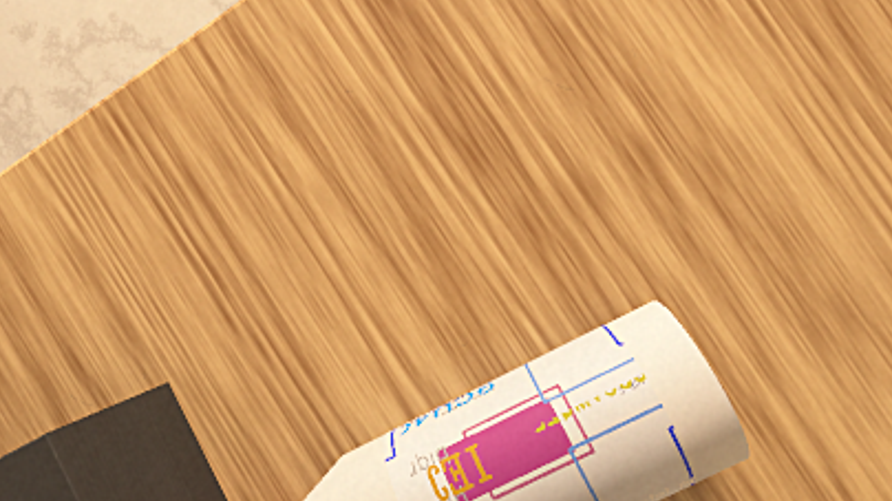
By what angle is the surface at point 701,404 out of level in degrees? 0
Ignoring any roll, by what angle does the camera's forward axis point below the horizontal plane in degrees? 88
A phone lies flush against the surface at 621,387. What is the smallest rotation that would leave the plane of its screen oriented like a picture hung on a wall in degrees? 61
